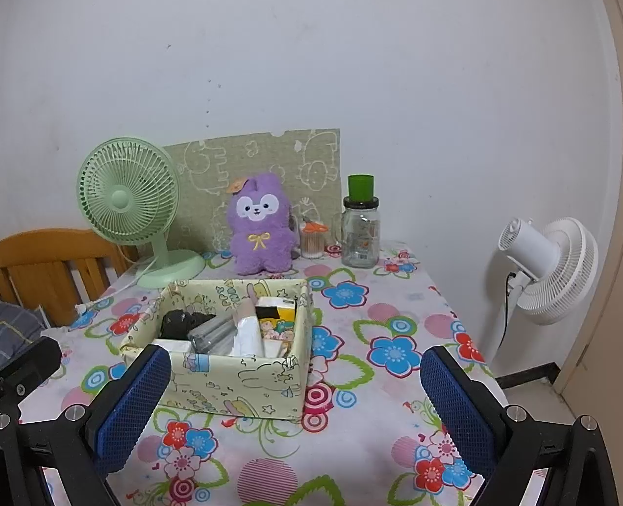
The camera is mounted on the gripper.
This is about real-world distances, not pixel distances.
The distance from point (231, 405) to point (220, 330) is 9 cm.
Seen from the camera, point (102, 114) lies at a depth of 59 cm.
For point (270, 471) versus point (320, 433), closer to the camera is point (270, 471).
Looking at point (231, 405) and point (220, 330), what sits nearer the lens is point (231, 405).
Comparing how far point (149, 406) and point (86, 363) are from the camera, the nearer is point (149, 406).
